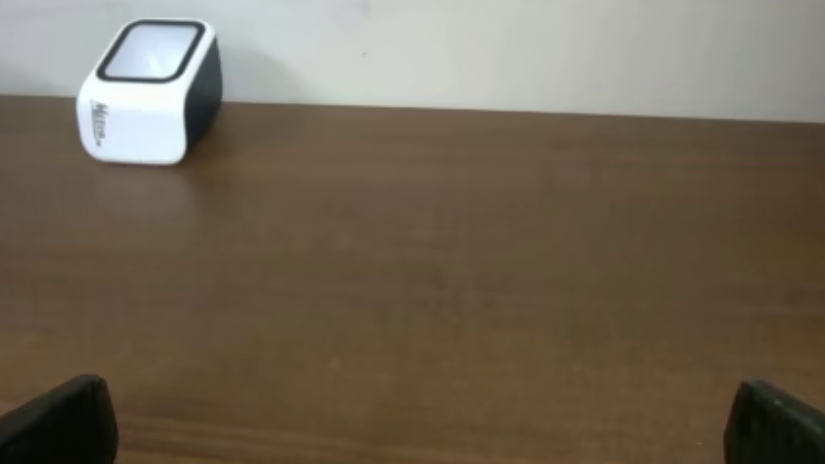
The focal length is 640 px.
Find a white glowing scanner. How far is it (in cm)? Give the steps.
Pixel: (153, 90)
Edges: (80, 92), (221, 92)
Span in the image = 221 − 80 = 141 px
Real span ≈ 11.7 cm
Depth = focal length × real span / span in the image = 640 × 11.7 / 141 = 53.1 cm
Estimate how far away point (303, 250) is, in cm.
42.2
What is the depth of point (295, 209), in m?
0.466
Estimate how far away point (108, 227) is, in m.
0.442
